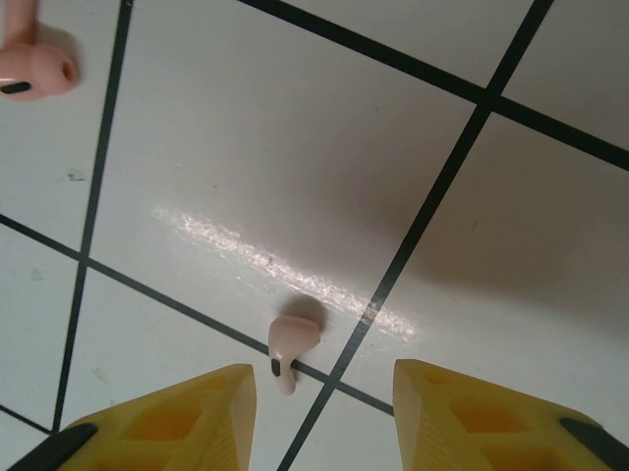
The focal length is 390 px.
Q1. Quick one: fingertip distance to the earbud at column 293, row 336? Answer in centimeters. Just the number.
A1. 3.2

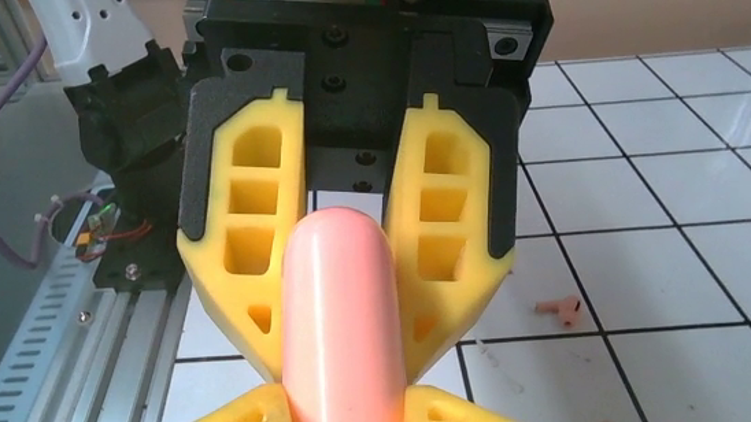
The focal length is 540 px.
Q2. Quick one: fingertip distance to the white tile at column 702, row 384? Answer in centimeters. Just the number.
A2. 34.2

